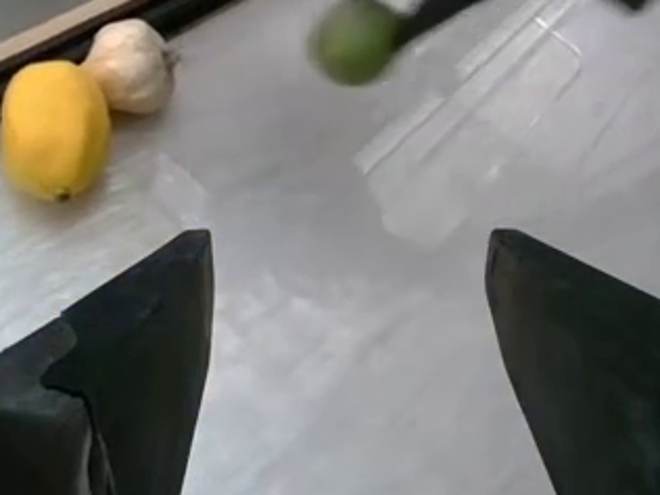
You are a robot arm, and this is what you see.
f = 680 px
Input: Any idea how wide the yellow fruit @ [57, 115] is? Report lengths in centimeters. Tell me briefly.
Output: In reality, the yellow fruit @ [57, 115] is 4.6cm wide.
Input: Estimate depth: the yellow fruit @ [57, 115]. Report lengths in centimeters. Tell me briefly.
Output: In this image, the depth of the yellow fruit @ [57, 115] is roughly 29.2cm.
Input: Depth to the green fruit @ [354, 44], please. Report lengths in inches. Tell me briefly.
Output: From where the picture was taken, the green fruit @ [354, 44] is about 12.2in away.
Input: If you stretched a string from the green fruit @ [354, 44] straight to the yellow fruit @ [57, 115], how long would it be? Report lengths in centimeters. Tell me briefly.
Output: The estimated distance from the yellow fruit @ [57, 115] to the green fruit @ [354, 44] is 13.5cm.
